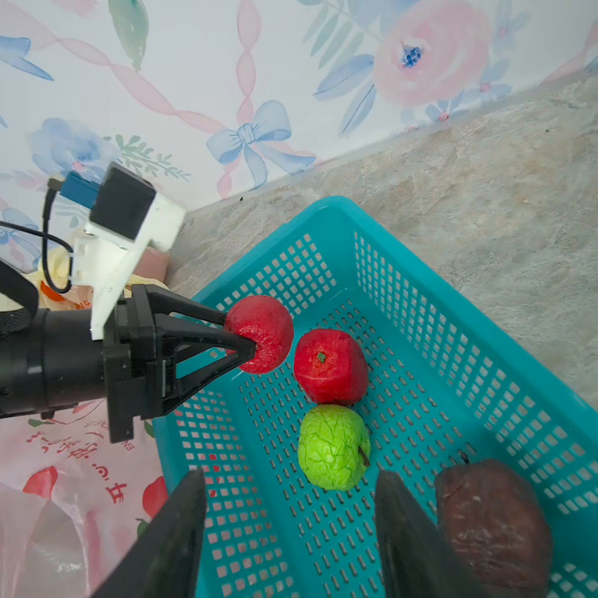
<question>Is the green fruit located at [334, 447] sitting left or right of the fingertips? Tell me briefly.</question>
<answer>Right, that's it.</answer>
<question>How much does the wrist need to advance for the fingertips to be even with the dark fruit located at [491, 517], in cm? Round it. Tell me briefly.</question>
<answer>I'd say 7 centimeters.</answer>
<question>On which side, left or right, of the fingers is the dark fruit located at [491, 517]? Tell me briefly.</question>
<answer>Right, no doubt.</answer>
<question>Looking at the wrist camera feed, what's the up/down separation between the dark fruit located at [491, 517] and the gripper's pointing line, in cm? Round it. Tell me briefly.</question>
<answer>Target offset 13 centimeters down.</answer>
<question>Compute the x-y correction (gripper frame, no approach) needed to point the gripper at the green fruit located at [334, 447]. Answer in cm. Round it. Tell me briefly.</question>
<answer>It's 3 centimeters right and 14 centimeters down.</answer>
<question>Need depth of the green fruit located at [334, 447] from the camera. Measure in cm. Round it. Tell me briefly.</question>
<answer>The green fruit located at [334, 447] sits about 28 centimeters away.</answer>
